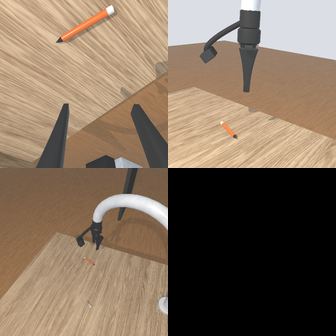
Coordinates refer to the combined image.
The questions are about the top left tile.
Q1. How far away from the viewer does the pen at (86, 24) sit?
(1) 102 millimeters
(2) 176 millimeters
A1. 2

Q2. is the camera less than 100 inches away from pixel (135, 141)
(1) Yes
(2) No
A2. 1

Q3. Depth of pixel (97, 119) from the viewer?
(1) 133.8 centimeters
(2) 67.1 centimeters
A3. 1

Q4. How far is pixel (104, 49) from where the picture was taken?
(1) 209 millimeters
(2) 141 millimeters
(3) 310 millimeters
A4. 1

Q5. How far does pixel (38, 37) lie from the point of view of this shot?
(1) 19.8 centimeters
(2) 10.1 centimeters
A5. 1

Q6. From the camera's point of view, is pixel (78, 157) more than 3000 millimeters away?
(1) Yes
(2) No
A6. 2

